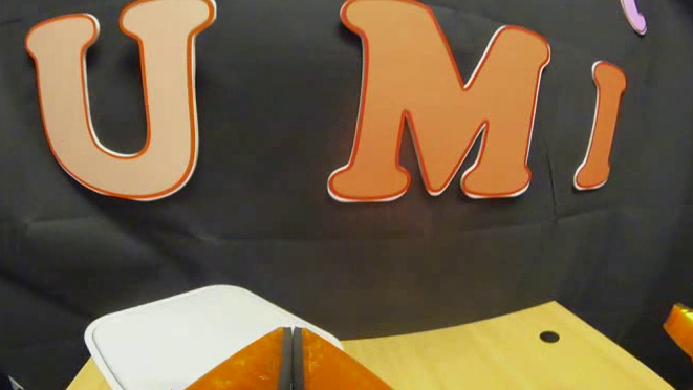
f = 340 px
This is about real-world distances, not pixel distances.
[request] Next, the distance between the point at [7, 142] and the point at [43, 288]. Answer in a sentence.
[reply] Between the point at [7, 142] and the point at [43, 288], the distance is 35.6 centimetres.
[request] depth from camera for the point at [310, 60]
Answer in a sentence.
[reply] Along the camera's viewing axis, the point at [310, 60] is 43.9 centimetres out.
[request] Check if the point at [371, 24] is closer to camera than the point at [306, 192]. Return a boolean.
[reply] True
[request] For this image, determine the depth of the point at [509, 363]. Answer in a sentence.
[reply] The estimated depth of the point at [509, 363] from the camera is 63.6 centimetres.
[request] How long would a straight line from the point at [306, 192] to the point at [321, 240] be? Answer in a sentence.
[reply] From the point at [306, 192] to the point at [321, 240] it is 10.5 centimetres.
[request] the depth at the point at [321, 240]? Answer in a sentence.
[reply] Measured from the camera, the point at [321, 240] is 56.6 centimetres away.
[request] Are the camera and the point at [43, 288] separated by more than 100 centimetres? Return a boolean.
[reply] False
[request] depth from camera for the point at [7, 142]
Answer in a sentence.
[reply] The z-distance from the camera to the point at [7, 142] is 36.0 centimetres.
